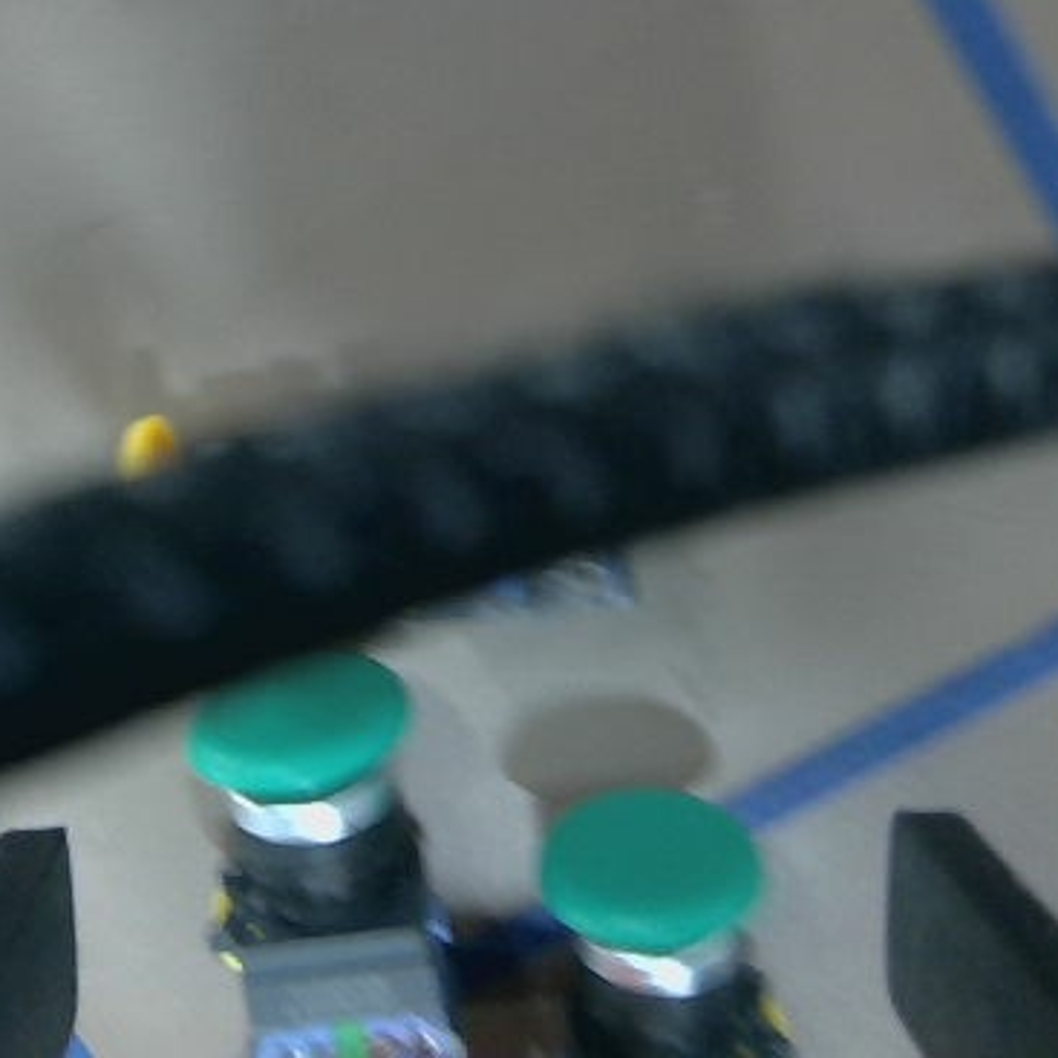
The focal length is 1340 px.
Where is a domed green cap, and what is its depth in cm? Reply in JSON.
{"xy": [650, 869], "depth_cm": 24.1}
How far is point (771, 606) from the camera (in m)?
0.258
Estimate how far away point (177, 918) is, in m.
0.270
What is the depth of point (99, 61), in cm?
23.9
